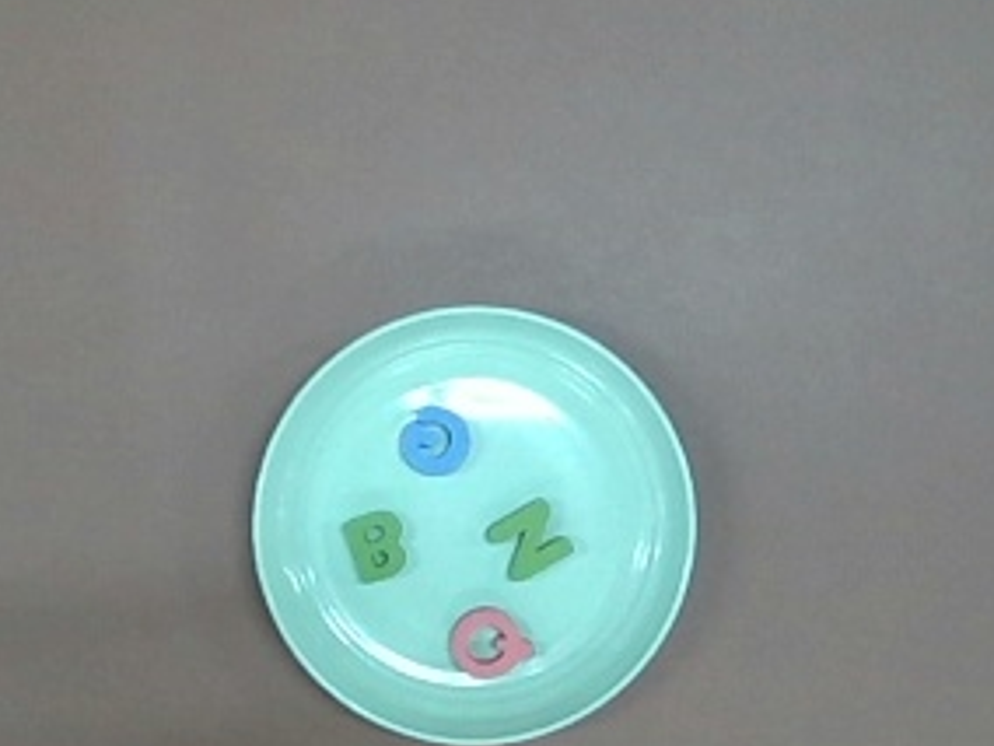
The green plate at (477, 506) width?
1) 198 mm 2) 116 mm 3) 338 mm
1)
